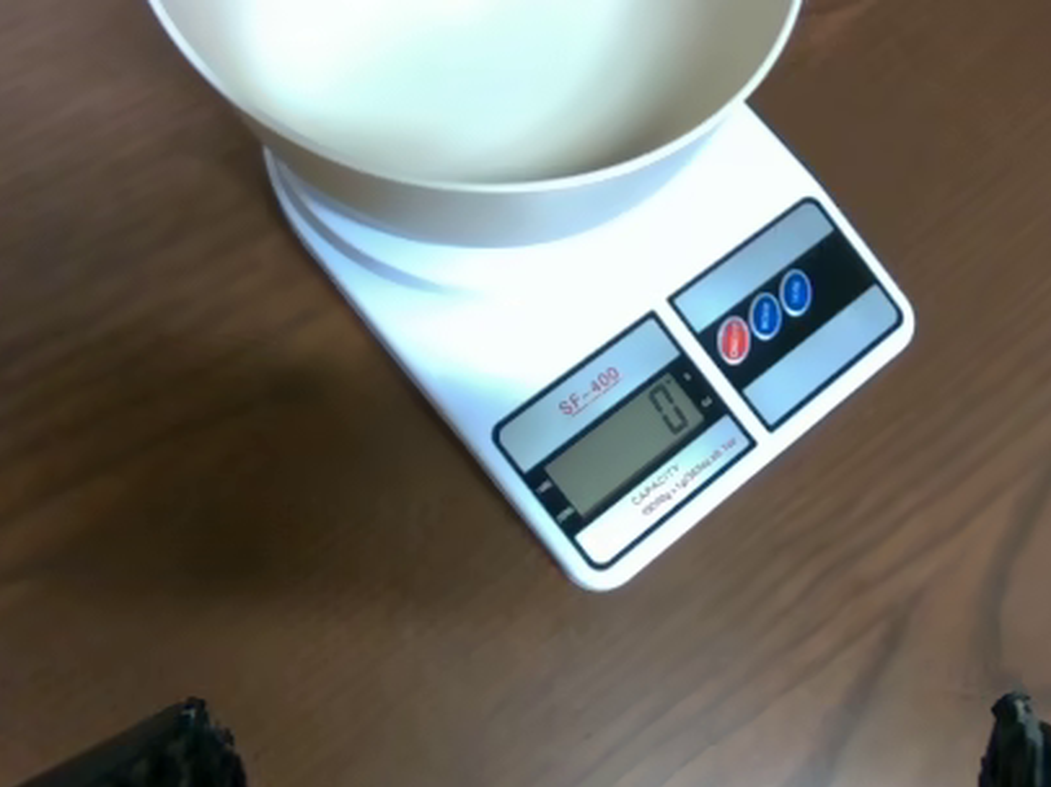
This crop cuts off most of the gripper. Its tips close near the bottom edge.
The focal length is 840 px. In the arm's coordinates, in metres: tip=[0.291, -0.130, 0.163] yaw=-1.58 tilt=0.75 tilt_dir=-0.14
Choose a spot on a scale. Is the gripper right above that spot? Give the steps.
Scale: pixel (671, 389)
Spot straight below the gripper: (543, 728)
Gap right in the picture ≈ 0.037 m
Gap up in the picture ≈ 0.106 m
Picture right, in the arm's axes = (cos(yaw), sin(yaw)) = (cos(-1.58), sin(-1.58)) = (-0.009, -1.000)
Picture up, in the arm's axes = (-sin(yaw), cos(yaw)) = (1.000, -0.009)
Move = gap right * picture right + gap up * picture up = 0.037 * (-0.009, -1.000) + 0.106 * (1.000, -0.009) = (0.106, -0.038) m
Goal = tip + move = (0.291, -0.130) + (0.106, -0.038) = (0.397, -0.168) m
Distance to move = sqrt(0.106^2 + (-0.038)^2) = 0.113 m
Lined up (within 0.02 m)? 0.113 >= 0.02, so no
